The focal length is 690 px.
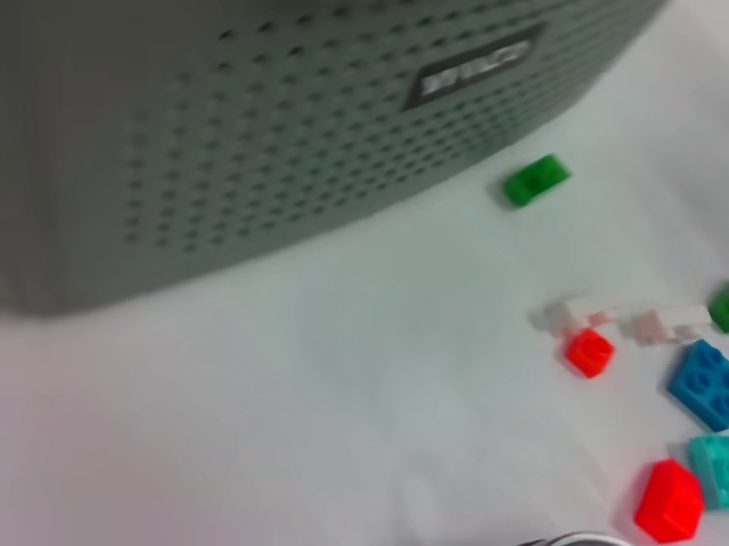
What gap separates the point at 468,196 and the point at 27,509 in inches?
9.17

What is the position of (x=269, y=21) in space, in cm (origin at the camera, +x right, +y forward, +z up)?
(-2.0, 15.8, 5.8)

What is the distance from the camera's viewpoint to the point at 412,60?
8.12 inches

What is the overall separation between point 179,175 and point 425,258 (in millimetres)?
151

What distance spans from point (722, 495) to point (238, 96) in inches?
10.53

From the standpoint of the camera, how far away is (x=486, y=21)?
21.0 cm

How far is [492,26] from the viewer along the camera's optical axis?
0.216m

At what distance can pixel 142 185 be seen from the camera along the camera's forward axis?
0.630ft

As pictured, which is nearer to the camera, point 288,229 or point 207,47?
point 207,47

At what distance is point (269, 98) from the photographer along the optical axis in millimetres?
184

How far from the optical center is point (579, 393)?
315 millimetres

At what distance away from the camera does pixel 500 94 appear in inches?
10.67

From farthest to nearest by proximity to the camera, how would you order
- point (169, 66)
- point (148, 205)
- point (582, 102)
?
point (582, 102), point (148, 205), point (169, 66)

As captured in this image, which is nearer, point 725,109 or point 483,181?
point 483,181

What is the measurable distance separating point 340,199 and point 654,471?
0.184 metres

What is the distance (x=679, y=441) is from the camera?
32.1 centimetres

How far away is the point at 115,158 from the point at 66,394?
0.111 metres

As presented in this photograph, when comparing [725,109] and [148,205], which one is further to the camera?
[725,109]

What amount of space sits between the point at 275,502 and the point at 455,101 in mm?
159

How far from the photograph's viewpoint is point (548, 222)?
0.356 metres

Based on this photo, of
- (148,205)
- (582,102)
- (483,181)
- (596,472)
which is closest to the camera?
(148,205)

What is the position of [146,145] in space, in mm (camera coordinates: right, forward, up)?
(-53, 176, 34)

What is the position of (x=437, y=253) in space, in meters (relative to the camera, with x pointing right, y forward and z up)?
(0.038, 0.325, 0.012)
